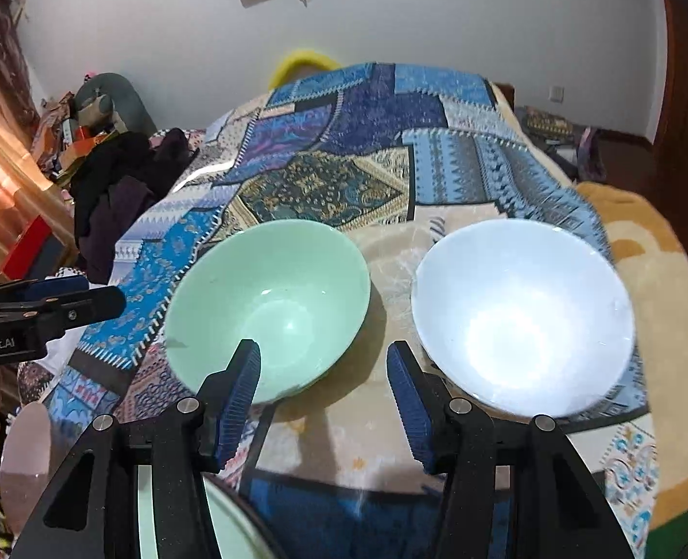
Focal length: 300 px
further back: the spot at x=146, y=150 or the spot at x=206, y=256 - The spot at x=146, y=150
farther from camera (the spot at x=342, y=82 vs the spot at x=546, y=139) - The spot at x=546, y=139
the spot at x=163, y=320 depth (from camera) - 27.5 centimeters
